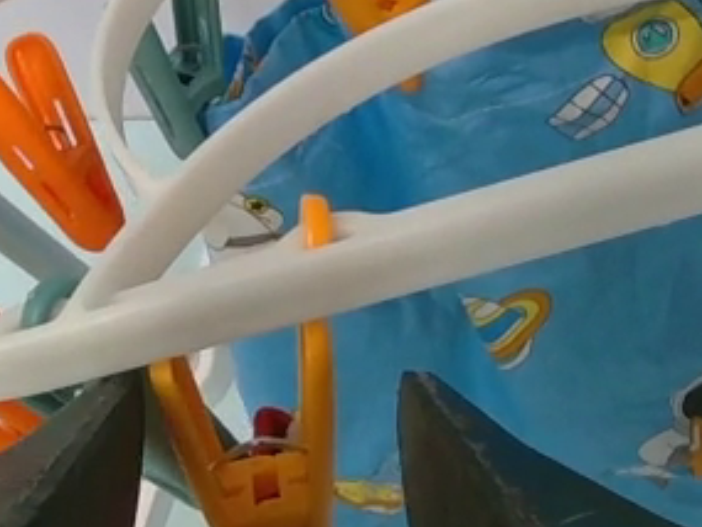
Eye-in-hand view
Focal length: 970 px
> Depth-wise, which is further back, the surface at (274, 131) or the surface at (535, 144)?
The surface at (535, 144).
> Compute the depth of the surface at (161, 360) in camera coordinates. Give it in centimetres. Round it. Don't use digits.
Thirteen centimetres.
> How far is the surface at (671, 259) from where the picture was taken (centimetres)? Round it. Don't use digits.
Twenty-eight centimetres.
